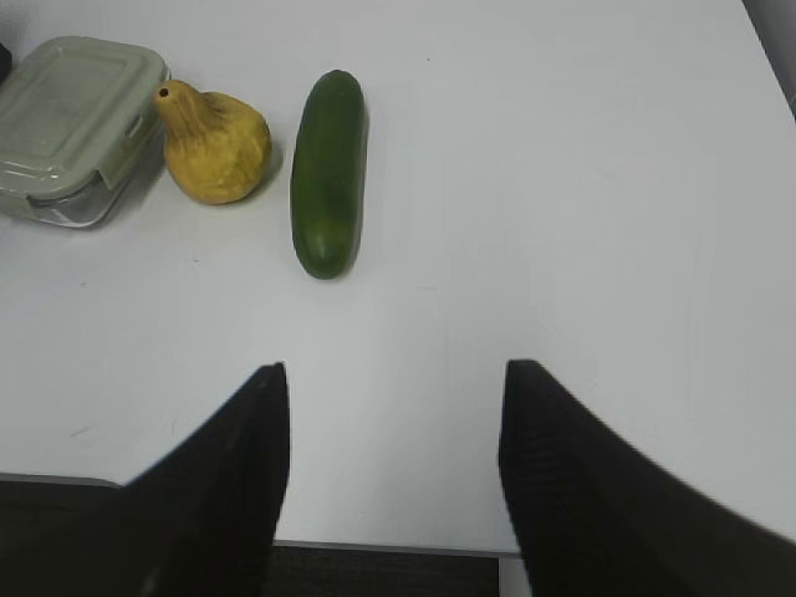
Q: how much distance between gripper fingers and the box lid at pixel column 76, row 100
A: 13.8in
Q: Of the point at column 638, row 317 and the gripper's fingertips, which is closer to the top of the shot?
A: the point at column 638, row 317
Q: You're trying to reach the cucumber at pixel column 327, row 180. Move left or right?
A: left
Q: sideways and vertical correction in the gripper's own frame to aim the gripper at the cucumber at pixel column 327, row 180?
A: left by 1.5in / down by 1.2in
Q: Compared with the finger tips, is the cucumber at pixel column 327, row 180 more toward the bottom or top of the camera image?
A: top
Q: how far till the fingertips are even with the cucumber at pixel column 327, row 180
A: 10.8in
